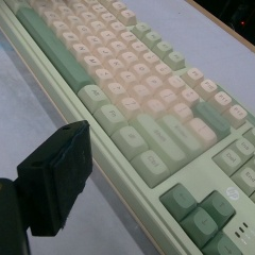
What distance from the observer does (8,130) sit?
0.575 ft

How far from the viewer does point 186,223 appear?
0.435ft

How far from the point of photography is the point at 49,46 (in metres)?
0.21

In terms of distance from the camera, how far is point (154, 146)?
0.16 m

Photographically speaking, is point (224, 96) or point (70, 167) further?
point (224, 96)

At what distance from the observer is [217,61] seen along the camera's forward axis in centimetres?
34.4

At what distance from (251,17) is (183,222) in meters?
1.98

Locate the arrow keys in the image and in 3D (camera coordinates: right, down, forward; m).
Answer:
(201, 212), at (0.045, 0.051, 0.135)

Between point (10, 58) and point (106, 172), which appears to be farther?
point (10, 58)

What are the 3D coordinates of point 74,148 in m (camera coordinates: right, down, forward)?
(-0.018, 0.007, 0.083)

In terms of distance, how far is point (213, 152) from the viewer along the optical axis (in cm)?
17.4

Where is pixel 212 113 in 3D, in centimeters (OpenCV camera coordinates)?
(7.3, -1.2, 19.2)

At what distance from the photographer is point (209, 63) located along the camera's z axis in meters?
0.33

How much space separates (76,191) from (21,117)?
4.76 inches

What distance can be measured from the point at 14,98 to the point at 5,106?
11 millimetres

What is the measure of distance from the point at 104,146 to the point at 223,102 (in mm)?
117

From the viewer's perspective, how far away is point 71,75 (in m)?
0.19

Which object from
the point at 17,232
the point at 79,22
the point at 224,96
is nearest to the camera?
the point at 17,232
